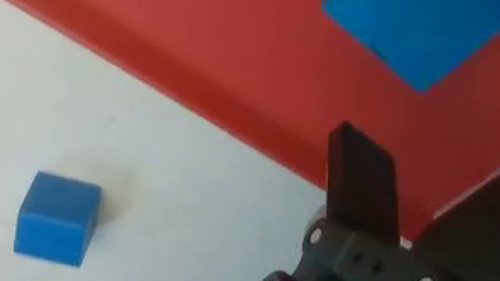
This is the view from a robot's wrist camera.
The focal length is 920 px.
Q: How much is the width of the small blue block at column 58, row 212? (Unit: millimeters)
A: about 34 mm
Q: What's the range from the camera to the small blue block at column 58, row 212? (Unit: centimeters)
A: about 41.0 cm
